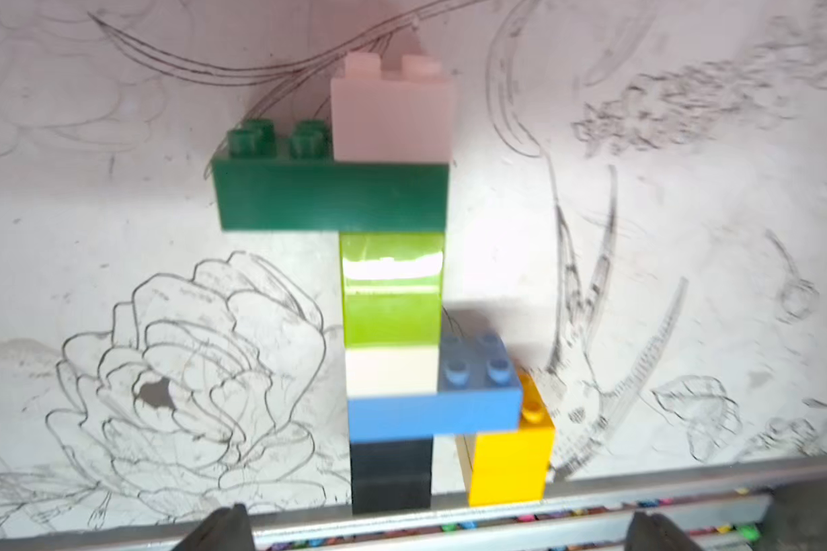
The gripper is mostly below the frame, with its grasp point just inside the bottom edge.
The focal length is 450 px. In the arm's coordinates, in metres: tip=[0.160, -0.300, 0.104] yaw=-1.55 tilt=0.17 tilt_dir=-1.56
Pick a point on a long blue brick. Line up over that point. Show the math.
Long blue brick: at (475, 402)
Spot straight below the gripper: (412, 350)
Offset right in the picture ≈ 0.023 m
Offset up in the picture ≈ -0.023 m
Picture right, in the arm's axes = (cos(yaw), sin(yaw)) = (cos(-1.55), sin(-1.55)) = (0.021, -1.000)
Picture up, in the arm's axes = (-sin(yaw), cos(yaw)) = (1.000, 0.021)
Move = offset right * picture right + offset up * picture up = 0.023 * (0.021, -1.000) + (-0.023) * (1.000, 0.021) = (-0.023, -0.023) m
Target = tip + move = (0.160, -0.300) + (-0.023, -0.023) = (0.137, -0.323) m
Distance to move = sqrt((-0.023)^2 + (-0.023)^2) = 0.033 m
Lined up to begin with (within 0.02 m)? 0.033 >= 0.02, so no
